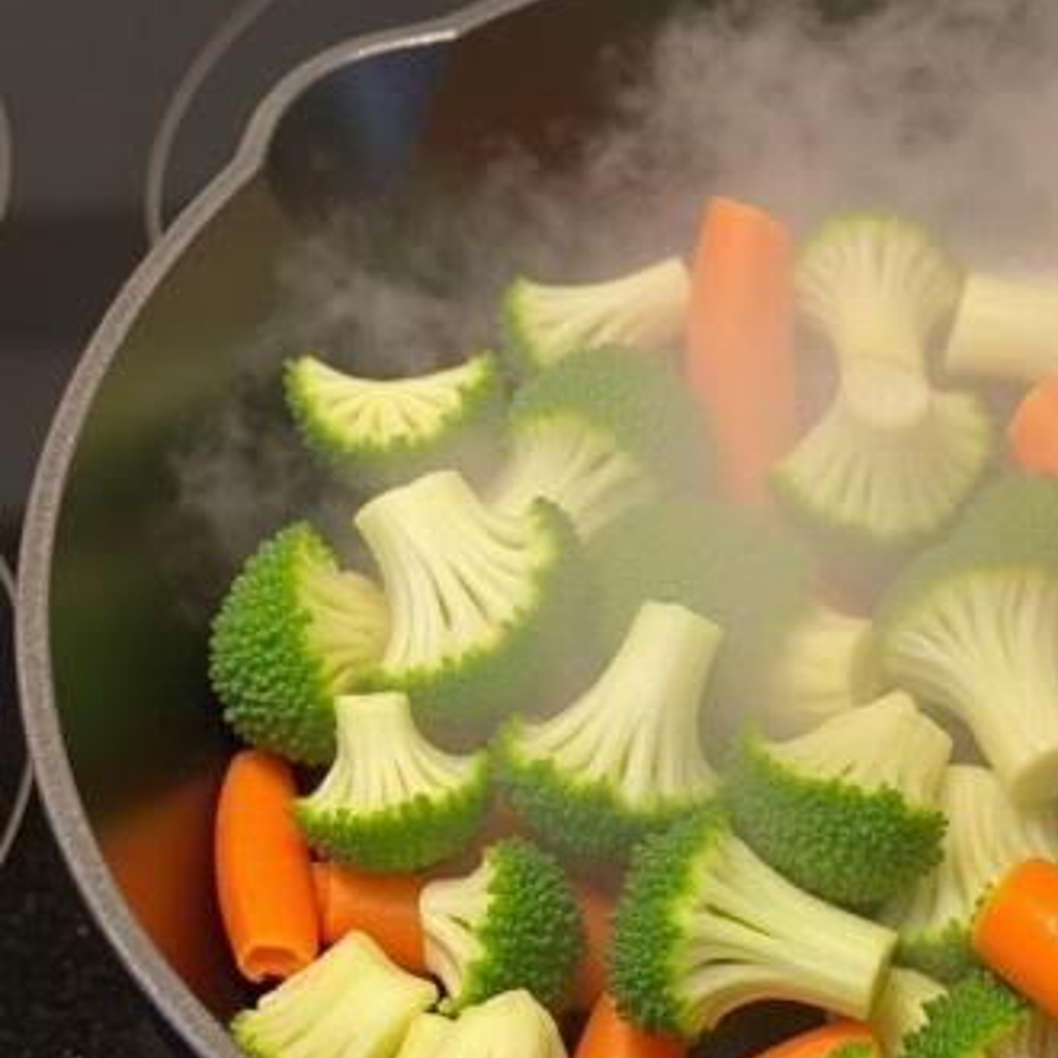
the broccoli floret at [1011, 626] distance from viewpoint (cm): 62.8
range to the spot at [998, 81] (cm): 69.9
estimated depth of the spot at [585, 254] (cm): 69.9
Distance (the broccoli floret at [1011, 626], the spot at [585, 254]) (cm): 11.7
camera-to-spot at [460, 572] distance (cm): 62.8
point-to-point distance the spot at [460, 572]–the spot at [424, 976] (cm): 6.0
